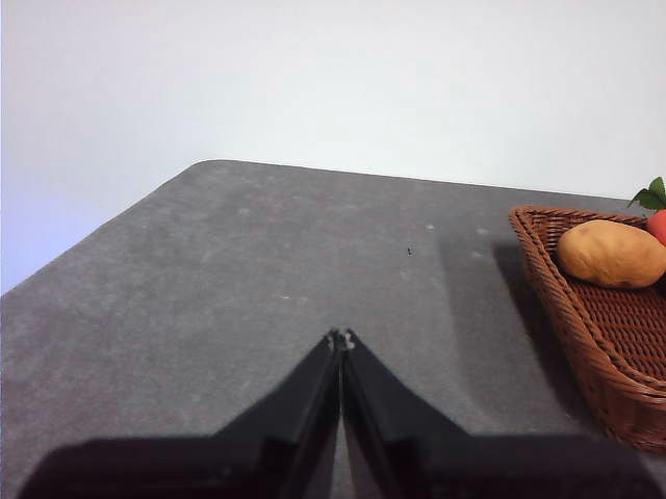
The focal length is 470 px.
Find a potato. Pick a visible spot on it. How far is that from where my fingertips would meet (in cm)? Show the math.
Where the fingertips would meet: pixel (340, 345), depth ≈ 13.3 cm
Potato: pixel (607, 254), depth ≈ 43.2 cm
Ahead = object depth - fingertip depth = 43.2 - 13.3 = 29.9 cm
Right of the fingertips ≈ 24.2 cm
Down from the fingertips ≈ -2.3 cm
Total distance = √(ahead² + right² + down²) = √(29.9² + 24.2² + (-2.3)²) = 38.5 cm
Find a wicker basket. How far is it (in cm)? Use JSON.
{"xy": [595, 340], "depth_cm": 29.0}
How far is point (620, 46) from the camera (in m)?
0.66
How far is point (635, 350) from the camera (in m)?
0.37
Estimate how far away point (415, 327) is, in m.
0.39
